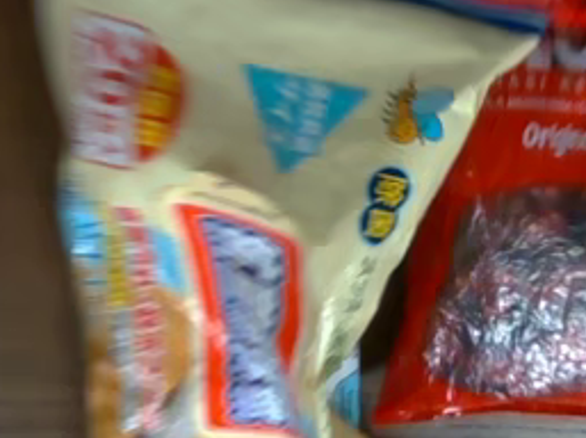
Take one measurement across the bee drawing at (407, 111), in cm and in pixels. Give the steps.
True span: about 1.5 cm
Endpoints: (389, 105), (441, 122)
Apparent span = sqrt((441 - 389)^2 + (122 - 105)^2) = 55 px
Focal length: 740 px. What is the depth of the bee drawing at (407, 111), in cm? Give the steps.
Depth = focal length * true span / apparent span = 740 * 1.5 / 55 = 20.2 cm
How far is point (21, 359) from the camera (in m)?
0.26
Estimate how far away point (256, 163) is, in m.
0.20
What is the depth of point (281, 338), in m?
0.23
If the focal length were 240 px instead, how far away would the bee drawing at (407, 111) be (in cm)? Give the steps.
Depth = focal length * true span / apparent span = 240 * 1.5 / 55 = 6.5 cm
